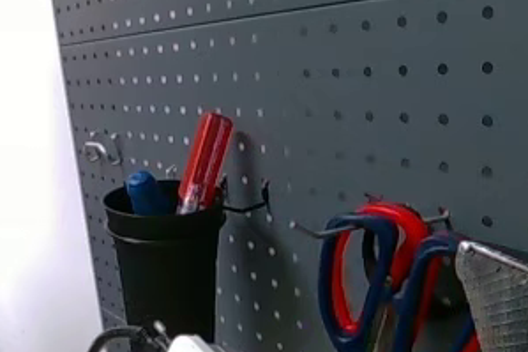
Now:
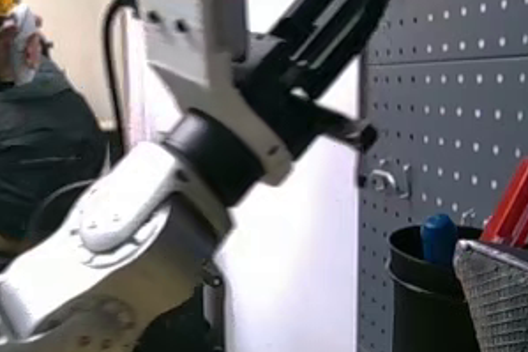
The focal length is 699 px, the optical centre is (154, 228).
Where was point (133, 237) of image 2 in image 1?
moved
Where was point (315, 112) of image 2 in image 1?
moved
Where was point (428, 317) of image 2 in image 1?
[147, 264]
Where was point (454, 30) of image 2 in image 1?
[133, 7]
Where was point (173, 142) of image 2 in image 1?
moved
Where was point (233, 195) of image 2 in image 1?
moved
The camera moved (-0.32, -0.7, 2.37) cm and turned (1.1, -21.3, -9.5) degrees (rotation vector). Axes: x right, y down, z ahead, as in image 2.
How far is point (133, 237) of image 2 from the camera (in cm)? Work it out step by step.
In image 1: it moved, so can't triangulate
Depth by eye ≈ 29.5 cm
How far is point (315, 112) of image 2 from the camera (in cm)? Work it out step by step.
In image 1: it moved, so can't triangulate
Depth by eye ≈ 31.9 cm
